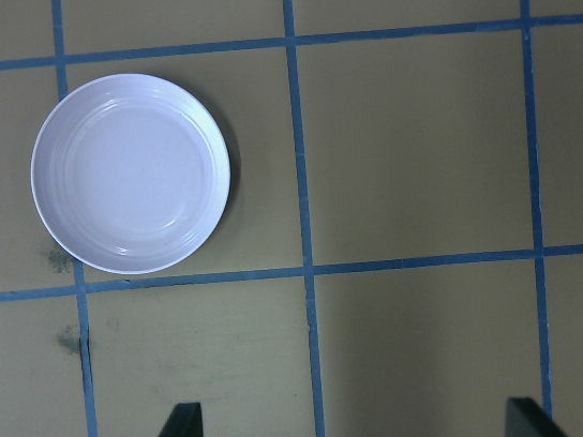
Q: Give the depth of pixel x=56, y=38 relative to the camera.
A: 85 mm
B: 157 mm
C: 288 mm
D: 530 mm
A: D
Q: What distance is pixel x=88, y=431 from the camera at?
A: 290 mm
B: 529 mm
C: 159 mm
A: B
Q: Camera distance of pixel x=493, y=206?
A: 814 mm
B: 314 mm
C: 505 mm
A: C
